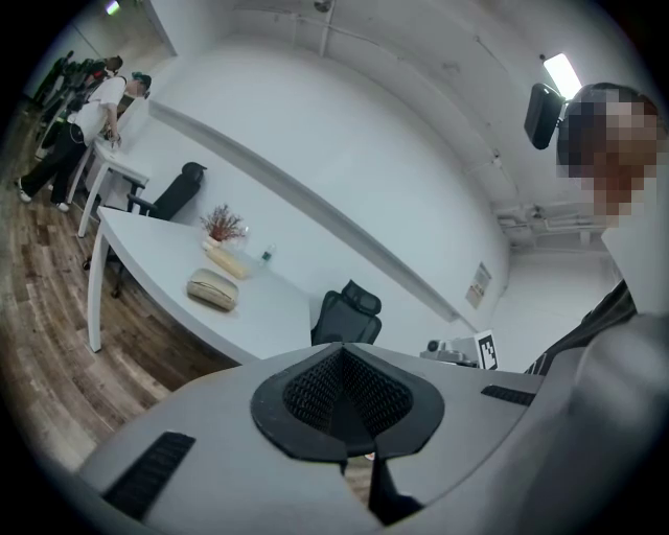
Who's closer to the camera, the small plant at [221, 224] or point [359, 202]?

the small plant at [221, 224]

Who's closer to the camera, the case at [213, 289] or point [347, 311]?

the case at [213, 289]

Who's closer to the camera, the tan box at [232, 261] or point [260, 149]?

the tan box at [232, 261]

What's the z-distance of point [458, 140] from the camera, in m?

approximately 1.269m

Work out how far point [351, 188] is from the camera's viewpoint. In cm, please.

approximately 120.7cm

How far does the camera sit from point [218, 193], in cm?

approximately 110.9cm

